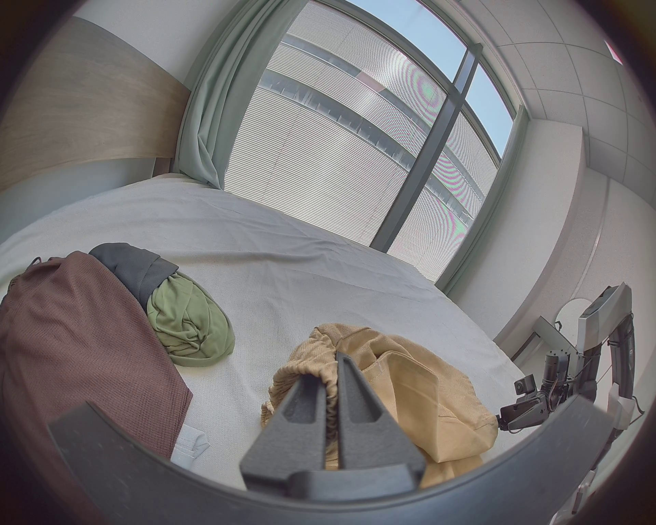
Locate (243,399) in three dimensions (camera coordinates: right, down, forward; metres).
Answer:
(-0.098, 0.159, 0.163)

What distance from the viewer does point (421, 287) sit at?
993 millimetres

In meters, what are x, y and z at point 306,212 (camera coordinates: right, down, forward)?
(-0.145, -0.352, 1.214)

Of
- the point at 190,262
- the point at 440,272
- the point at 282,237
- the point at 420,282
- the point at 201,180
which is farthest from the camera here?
the point at 440,272

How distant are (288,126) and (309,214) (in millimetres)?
590

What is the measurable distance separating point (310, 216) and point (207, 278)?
1.02 m

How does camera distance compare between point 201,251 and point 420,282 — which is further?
point 420,282

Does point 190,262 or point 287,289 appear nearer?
point 190,262

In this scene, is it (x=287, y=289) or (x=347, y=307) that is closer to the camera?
(x=287, y=289)

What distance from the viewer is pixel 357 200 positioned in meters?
1.29

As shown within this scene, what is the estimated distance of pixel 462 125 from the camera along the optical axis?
1.12 meters

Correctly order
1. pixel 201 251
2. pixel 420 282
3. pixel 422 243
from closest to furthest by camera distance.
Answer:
1. pixel 201 251
2. pixel 420 282
3. pixel 422 243

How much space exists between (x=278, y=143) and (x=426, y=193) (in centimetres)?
121.2

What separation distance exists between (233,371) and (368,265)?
30.96 inches

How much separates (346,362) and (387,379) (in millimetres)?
44

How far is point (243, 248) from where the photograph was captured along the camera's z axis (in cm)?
44.4

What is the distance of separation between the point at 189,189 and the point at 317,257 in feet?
2.17

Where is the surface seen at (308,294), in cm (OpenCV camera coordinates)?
(-4.5, 7.5, 41.3)

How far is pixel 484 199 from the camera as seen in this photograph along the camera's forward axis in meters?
1.53

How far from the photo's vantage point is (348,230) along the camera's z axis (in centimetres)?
139.8

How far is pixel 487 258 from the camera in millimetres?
1489

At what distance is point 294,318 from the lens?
32.2 centimetres

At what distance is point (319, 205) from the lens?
1.22m
